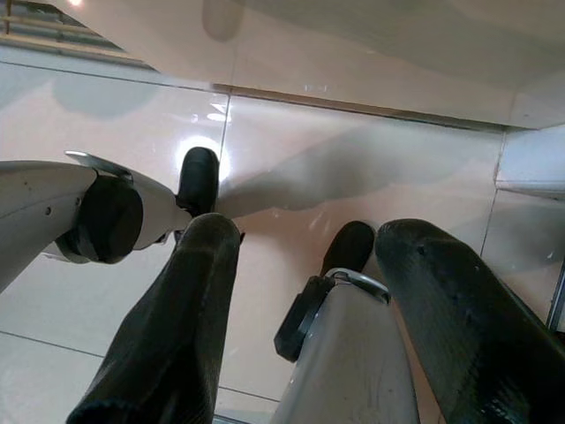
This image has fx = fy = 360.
Question: What's farther from the viewpoint: pixel (267, 389) or pixel (145, 191)?
Answer: Pixel (267, 389)

Question: What's farther from the viewpoint: pixel (368, 217) or pixel (431, 359)?
Answer: Pixel (368, 217)

Question: how far between pixel (21, 100) and pixel (267, 389)
(in metres)
Answer: About 0.739 metres

Question: How far is it from pixel (431, 359) over to pixel (313, 259), in metres?
Answer: About 0.577 metres

Question: How much distance lies between pixel (368, 217) and pixel (145, 191), point to point, in metres?
Answer: About 0.395 metres

